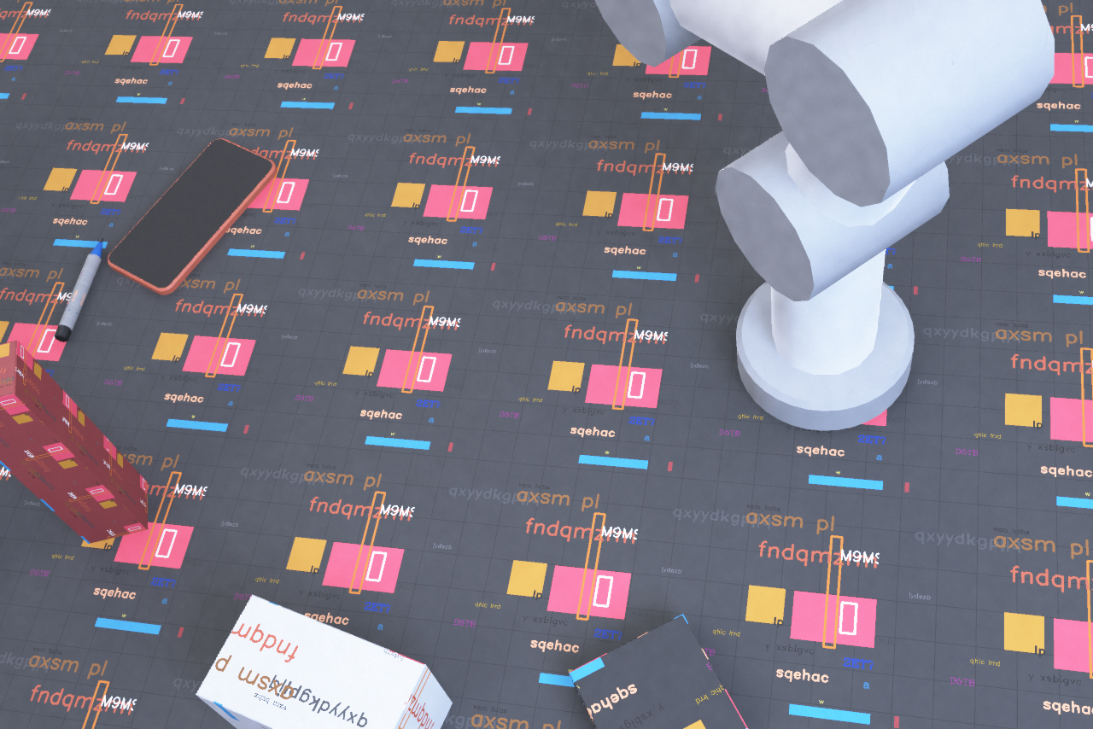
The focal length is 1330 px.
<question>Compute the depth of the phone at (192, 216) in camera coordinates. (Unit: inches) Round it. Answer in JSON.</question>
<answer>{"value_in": 42}</answer>
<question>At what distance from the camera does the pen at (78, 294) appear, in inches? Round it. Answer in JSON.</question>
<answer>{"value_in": 41}</answer>
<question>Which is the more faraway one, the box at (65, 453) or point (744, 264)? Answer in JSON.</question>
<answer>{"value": "point (744, 264)"}</answer>
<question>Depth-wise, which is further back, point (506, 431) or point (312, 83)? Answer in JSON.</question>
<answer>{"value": "point (312, 83)"}</answer>
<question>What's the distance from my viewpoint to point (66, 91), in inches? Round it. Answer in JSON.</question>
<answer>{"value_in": 47}</answer>
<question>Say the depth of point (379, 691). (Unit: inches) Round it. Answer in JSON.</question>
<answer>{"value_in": 30}</answer>
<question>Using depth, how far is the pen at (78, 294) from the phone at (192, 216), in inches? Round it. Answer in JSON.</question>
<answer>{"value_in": 4}</answer>
